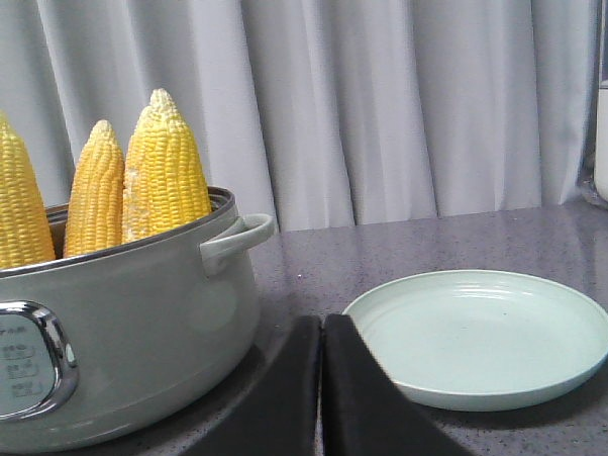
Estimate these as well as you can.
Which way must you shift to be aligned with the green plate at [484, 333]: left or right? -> My answer: right.
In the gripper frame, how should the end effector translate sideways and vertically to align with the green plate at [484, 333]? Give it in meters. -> It's 0.134 m right and 0.156 m down in the gripper's frame.
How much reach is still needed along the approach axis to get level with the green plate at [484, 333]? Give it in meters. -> 0.247 m along the approach axis.
